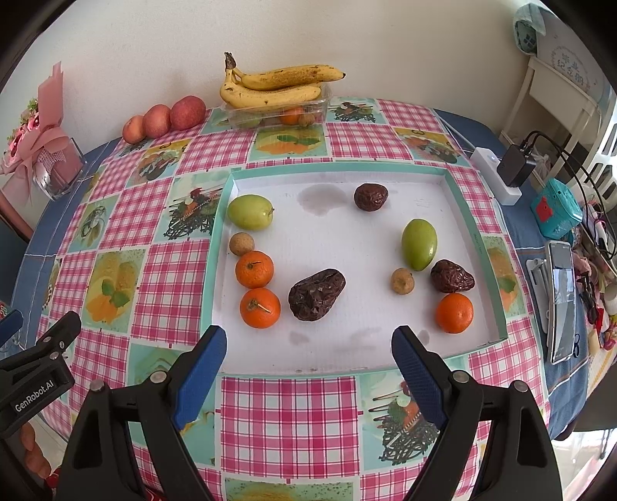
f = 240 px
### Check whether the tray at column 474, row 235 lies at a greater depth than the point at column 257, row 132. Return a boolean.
False

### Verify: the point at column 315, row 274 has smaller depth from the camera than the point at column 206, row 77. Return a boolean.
True

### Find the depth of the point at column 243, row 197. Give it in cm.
24.5 centimetres.

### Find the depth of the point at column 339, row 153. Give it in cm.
31.6 centimetres.

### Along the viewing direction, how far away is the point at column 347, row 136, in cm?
34.1 centimetres.

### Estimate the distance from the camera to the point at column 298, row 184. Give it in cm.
29.4 centimetres.

